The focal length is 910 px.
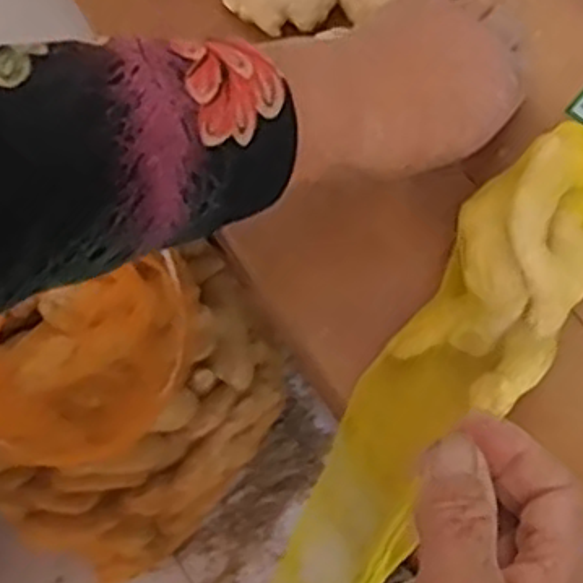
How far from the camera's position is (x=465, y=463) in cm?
28.4

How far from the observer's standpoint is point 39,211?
29.3cm

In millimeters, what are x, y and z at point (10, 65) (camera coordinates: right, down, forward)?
(-88, -71, 291)

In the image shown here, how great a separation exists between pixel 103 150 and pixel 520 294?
0.184m

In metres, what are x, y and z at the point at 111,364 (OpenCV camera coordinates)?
(-0.112, 0.045, 0.570)

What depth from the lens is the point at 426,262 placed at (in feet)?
1.407

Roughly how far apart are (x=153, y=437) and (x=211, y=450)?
0.046 metres

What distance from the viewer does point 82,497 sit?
2.220 feet

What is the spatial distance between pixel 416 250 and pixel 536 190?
65mm

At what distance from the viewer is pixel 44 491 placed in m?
0.676

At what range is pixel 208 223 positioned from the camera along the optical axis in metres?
0.345

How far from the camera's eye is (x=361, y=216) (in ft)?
1.435

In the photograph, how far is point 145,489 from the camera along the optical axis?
26.15 inches

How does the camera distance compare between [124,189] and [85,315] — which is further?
[85,315]

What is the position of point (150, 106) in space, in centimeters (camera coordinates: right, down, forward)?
(-4.7, -6.1, 30.6)

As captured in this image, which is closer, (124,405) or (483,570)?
(483,570)

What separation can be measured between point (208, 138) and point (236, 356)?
371mm

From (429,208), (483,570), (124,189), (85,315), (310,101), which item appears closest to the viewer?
(483,570)

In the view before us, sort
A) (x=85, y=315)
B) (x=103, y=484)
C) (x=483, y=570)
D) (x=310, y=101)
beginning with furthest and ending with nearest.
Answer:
(x=103, y=484) > (x=85, y=315) > (x=310, y=101) > (x=483, y=570)

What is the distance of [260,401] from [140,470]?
0.106 metres

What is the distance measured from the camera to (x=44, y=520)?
2.292 feet

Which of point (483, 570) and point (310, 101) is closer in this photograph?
point (483, 570)

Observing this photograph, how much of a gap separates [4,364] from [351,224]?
9.42 inches
